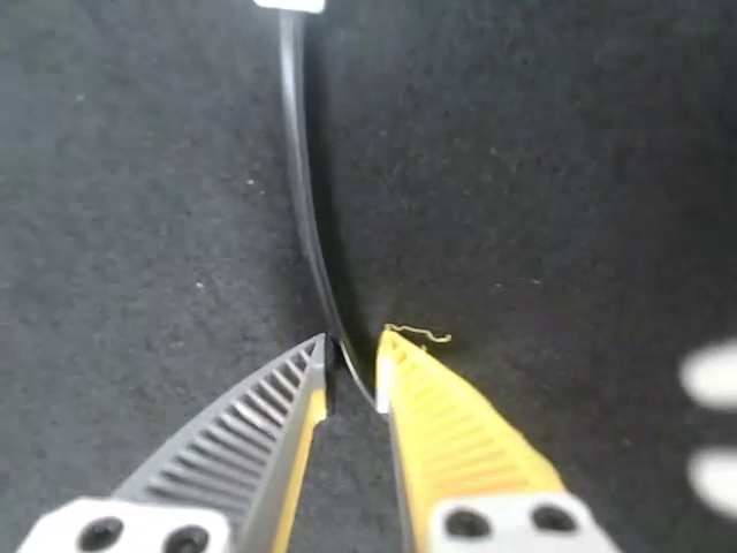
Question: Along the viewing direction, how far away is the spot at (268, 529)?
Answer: 8.3 cm

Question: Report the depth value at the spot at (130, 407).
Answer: 14.3 cm

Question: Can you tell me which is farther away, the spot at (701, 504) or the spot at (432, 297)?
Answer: the spot at (701, 504)

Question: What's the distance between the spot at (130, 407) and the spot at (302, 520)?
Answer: 5.8 cm

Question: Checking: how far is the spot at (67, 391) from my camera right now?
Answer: 14.1 cm

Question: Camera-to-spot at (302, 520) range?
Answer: 15.2 cm

